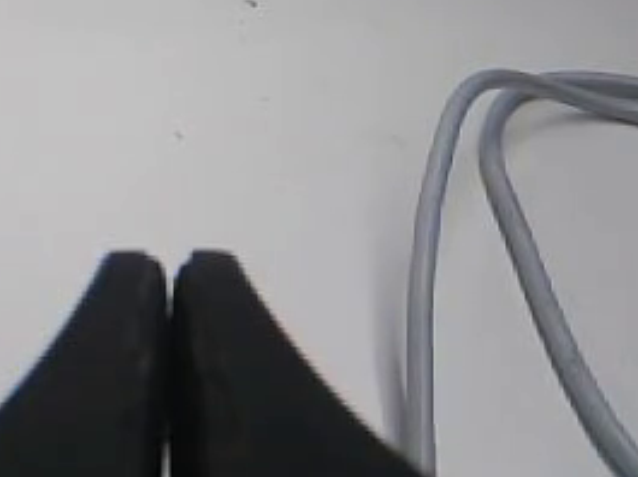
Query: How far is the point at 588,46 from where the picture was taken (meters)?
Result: Looks like 0.498m.
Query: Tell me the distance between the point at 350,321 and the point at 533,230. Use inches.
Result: 3.1in or so.
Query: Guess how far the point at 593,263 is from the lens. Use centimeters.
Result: Estimated at 40.3cm.
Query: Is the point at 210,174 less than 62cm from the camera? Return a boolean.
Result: True
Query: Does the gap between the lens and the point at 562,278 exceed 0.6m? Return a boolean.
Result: False
